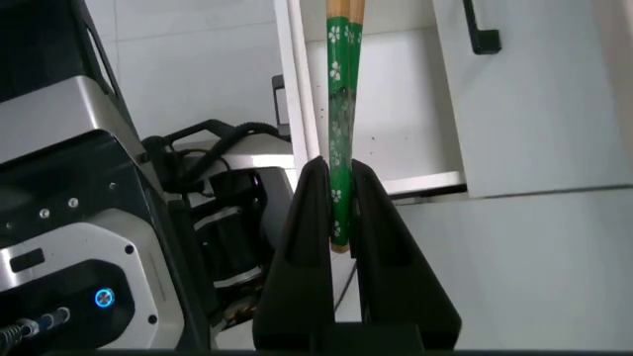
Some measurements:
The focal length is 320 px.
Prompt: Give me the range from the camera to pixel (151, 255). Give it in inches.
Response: ~10.5 inches

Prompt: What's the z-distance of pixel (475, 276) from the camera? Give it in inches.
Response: ~15.9 inches

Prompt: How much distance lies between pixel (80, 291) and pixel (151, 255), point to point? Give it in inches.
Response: ~2.4 inches

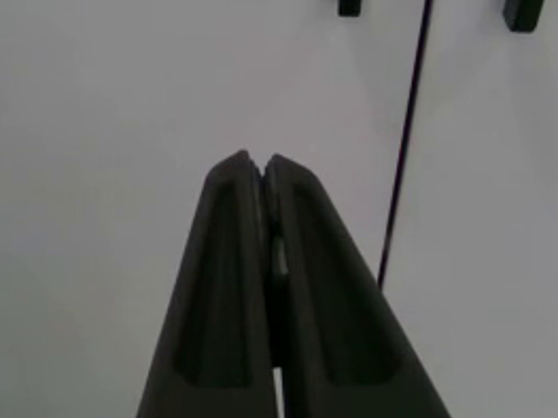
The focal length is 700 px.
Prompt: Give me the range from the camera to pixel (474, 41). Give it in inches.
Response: ~14.3 inches

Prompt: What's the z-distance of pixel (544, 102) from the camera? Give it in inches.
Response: ~15.1 inches

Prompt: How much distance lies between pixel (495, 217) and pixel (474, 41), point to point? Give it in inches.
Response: ~4.7 inches

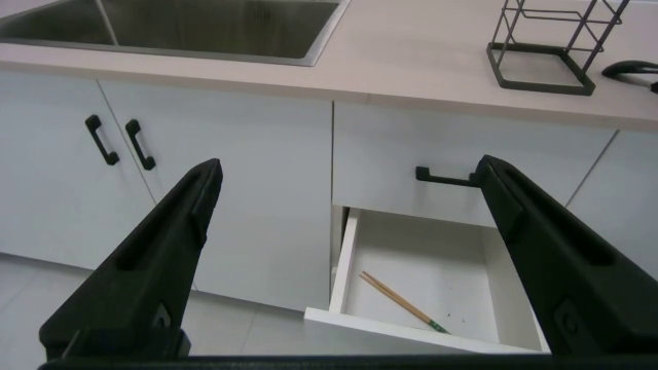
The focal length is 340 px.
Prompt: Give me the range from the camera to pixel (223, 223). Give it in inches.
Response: ~27.9 inches

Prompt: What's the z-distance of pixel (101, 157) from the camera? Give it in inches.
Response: ~25.7 inches

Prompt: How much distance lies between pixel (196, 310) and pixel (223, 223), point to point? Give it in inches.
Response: ~17.3 inches

